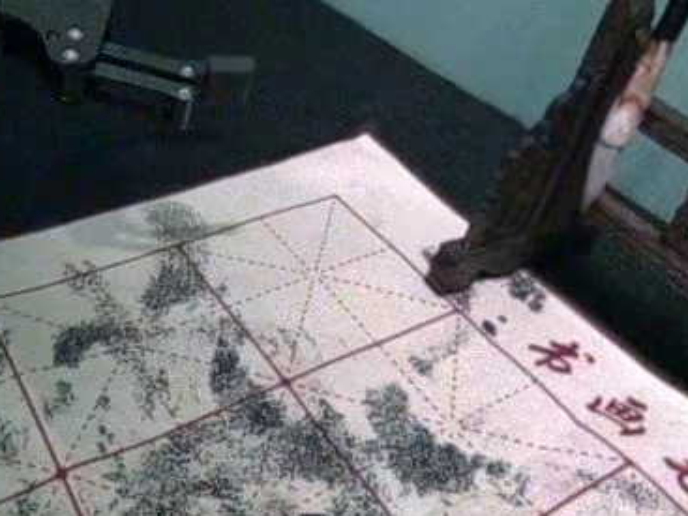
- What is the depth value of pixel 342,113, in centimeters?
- 48.2 cm.
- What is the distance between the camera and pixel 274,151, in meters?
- 0.437 m.
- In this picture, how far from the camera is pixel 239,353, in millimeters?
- 313 mm.
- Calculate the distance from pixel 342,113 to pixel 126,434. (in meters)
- 0.275 m.
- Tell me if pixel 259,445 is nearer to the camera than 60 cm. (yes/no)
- Yes.
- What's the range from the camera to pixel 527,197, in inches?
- 13.9 in.
